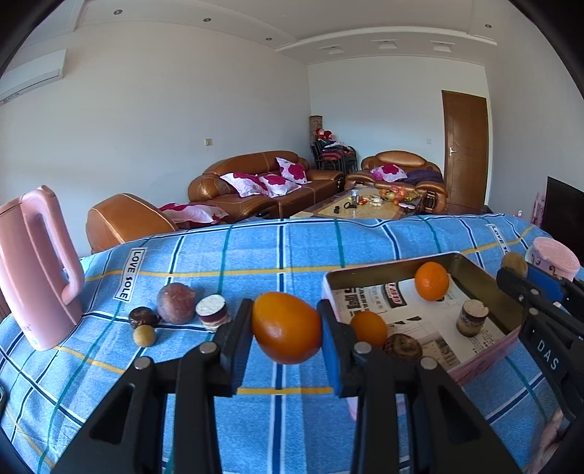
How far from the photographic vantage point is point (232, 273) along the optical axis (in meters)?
0.286

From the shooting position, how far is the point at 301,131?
377.6 cm

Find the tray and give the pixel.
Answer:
(482, 281)

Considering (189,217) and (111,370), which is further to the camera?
(189,217)

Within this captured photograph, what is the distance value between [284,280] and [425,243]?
0.216 m

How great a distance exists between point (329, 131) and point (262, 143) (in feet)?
4.700

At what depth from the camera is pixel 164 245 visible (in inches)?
12.47

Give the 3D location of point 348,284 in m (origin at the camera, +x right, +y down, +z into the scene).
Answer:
(0.072, 0.040, 0.247)

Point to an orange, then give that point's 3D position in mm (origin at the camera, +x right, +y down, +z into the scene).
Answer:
(287, 327), at (1, 35, 96)

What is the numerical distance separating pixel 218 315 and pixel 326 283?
11.4 cm

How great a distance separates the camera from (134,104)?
1.491 metres

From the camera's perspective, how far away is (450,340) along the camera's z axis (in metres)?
0.169

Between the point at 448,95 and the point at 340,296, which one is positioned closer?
the point at 340,296

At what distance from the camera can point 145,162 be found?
181.2cm

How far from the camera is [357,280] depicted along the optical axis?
245 millimetres

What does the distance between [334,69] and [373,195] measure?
11.155ft

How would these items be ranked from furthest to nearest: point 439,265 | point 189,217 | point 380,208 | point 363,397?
point 380,208
point 189,217
point 439,265
point 363,397

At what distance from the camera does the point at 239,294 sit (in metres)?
0.269

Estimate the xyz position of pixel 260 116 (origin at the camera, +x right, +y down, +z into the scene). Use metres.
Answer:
(-0.375, -2.008, 2.941)
